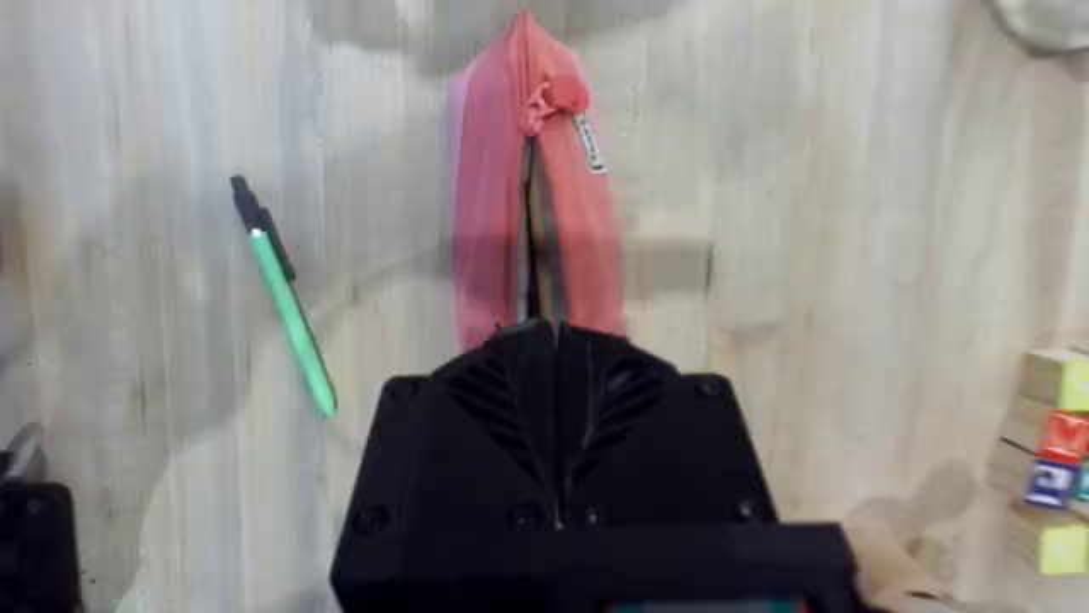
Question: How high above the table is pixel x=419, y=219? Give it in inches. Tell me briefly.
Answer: Its height is 0.0 inches.

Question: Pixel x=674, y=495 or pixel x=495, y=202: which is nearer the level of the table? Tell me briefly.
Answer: Pixel x=495, y=202 is lower.

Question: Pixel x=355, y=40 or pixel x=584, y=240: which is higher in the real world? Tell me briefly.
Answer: Pixel x=584, y=240 is higher.

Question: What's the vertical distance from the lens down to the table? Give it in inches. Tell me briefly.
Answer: The camera is at 14.5 inches.

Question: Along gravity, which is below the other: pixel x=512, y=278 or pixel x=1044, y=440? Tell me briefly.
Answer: It's pixel x=1044, y=440.

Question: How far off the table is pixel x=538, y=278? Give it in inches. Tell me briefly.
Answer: Its height is 3.2 inches.

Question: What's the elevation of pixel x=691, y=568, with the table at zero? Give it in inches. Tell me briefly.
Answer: It's 11.7 inches up.

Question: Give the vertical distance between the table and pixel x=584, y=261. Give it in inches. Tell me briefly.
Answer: It's 2.9 inches up.

